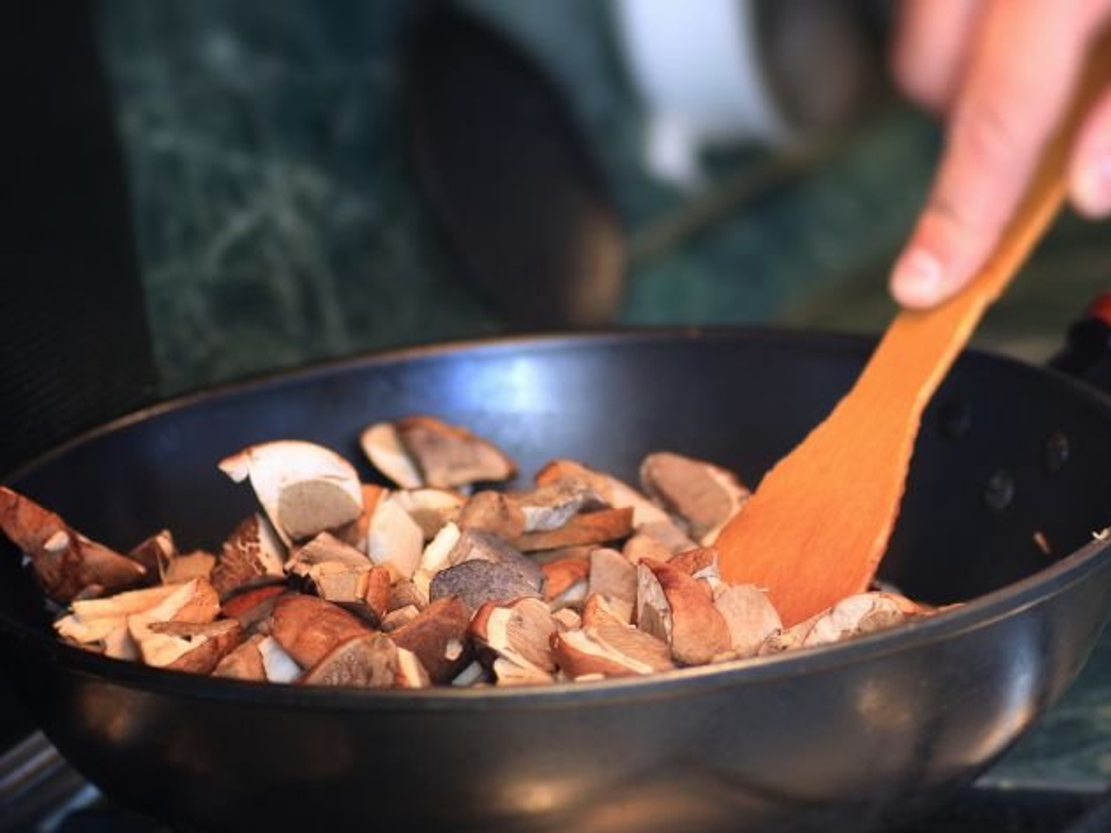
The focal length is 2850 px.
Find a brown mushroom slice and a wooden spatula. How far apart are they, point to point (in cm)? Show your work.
Brown mushroom slice: pixel (299, 486), depth ≈ 68.4 cm
Wooden spatula: pixel (885, 406), depth ≈ 71.9 cm
Offset in the image plane ≈ 14.2 cm
Depth offset = 71.9 - 68.4 = 3.5 cm
Distance = √(offset in the image plane² + depth offset²) = √(14.2² + 3.5²) = 14.6 cm
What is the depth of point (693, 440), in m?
0.769
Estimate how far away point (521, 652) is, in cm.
61.6
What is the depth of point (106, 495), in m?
0.684
